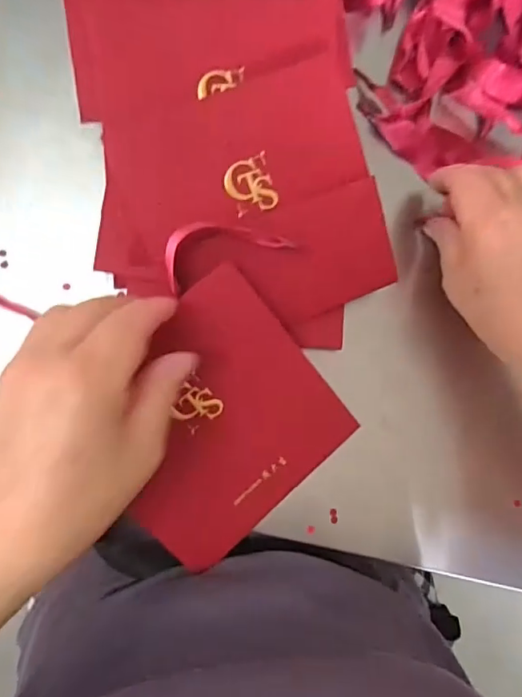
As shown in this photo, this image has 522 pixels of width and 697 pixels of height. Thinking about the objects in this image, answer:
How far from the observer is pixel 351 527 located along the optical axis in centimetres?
33.5

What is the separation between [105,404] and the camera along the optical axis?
198mm

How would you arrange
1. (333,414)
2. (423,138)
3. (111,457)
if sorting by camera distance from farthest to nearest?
(423,138) > (333,414) > (111,457)

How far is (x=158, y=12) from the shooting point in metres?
0.28

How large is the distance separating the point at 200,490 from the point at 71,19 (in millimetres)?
280

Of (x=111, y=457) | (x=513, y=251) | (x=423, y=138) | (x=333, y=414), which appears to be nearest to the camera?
(x=111, y=457)

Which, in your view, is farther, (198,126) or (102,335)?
(198,126)

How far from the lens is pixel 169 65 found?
275mm

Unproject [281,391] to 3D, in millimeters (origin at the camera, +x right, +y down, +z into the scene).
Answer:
(13, 27, 299)

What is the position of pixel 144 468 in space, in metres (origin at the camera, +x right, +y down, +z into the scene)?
(-0.052, 0.054, 0.216)

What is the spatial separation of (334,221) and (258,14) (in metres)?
0.13

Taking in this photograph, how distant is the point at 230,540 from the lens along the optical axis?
11.92 inches

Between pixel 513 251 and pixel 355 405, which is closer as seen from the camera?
pixel 513 251

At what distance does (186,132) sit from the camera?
0.912 feet

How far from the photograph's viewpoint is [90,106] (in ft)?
0.90

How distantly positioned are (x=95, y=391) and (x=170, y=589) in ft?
0.55

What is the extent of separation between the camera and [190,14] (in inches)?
11.14

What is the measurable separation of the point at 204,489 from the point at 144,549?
0.08 m

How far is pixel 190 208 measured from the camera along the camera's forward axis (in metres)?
0.28

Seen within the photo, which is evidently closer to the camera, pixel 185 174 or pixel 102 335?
pixel 102 335

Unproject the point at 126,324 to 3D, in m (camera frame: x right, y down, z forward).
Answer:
(-0.059, -0.011, 0.213)

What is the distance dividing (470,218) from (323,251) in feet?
0.29

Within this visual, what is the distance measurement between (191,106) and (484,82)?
0.697 feet
